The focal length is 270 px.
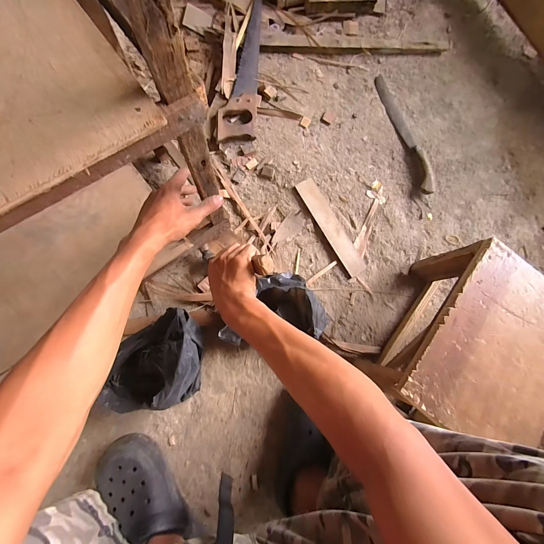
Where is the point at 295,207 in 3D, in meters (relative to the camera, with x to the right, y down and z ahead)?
(0.057, -0.157, 0.664)

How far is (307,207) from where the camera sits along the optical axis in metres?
0.662

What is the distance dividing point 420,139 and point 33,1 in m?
0.792

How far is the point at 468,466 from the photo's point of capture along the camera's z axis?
0.267 m

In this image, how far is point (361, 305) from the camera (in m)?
0.654

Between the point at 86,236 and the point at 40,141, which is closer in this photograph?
the point at 40,141

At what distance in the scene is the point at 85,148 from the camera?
225 mm

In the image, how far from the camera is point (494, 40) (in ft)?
2.653

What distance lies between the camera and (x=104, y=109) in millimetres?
235

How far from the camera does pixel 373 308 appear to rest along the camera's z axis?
658 mm

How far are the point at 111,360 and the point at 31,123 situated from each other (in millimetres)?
230

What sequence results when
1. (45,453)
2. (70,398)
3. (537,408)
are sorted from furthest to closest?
(537,408)
(70,398)
(45,453)

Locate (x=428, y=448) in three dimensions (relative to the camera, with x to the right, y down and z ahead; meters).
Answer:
(0.136, 0.153, 0.235)

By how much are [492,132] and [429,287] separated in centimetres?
52.4

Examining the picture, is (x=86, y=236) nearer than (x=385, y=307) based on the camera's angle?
Yes

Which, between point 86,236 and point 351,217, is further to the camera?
point 351,217

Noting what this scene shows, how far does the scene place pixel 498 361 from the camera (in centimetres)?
43.5

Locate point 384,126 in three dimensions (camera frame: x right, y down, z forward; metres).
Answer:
(0.303, -0.394, 0.731)

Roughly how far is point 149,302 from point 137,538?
1.281 feet

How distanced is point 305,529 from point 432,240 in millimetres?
662

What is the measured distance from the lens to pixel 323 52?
0.735 meters

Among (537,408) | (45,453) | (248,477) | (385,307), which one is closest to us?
(45,453)

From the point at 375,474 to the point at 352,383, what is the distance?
0.072 m
